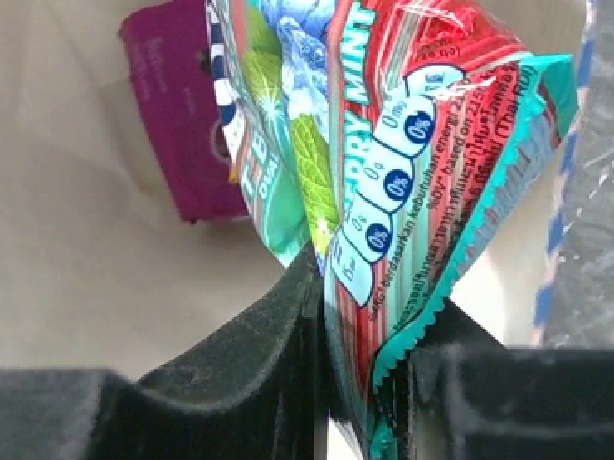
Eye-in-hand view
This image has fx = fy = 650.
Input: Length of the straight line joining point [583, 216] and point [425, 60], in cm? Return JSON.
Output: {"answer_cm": 32}
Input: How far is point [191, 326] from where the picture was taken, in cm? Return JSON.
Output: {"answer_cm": 36}
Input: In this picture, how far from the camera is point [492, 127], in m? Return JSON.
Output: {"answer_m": 0.09}
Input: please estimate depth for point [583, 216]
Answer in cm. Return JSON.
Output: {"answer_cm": 37}
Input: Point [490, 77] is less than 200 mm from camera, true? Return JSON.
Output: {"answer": true}
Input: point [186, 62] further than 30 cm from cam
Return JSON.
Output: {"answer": true}
